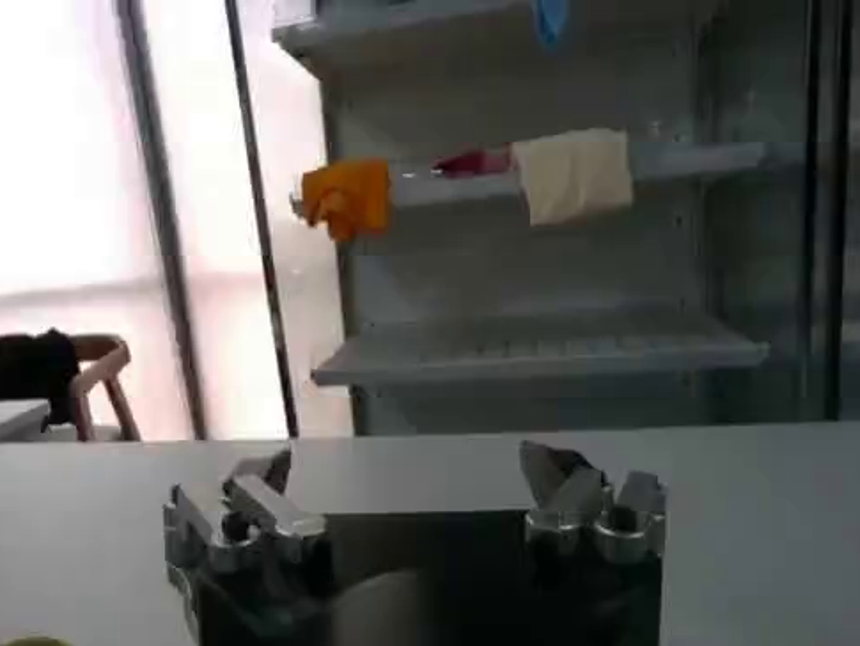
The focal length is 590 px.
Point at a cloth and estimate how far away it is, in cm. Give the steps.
Position in the image: (575, 178)
Opposite edges: (521, 186), (629, 163)
Apparent span = sqrt((629 - 521)**2 + (186 - 163)**2) = 110 px
Physical span ~ 19.4 cm
Distance = focal length * physical span / apparent span = 590 * 19.4 / 110 = 104.1 cm
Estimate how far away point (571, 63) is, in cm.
138.4
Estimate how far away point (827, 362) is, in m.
0.961
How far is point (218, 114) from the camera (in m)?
1.821
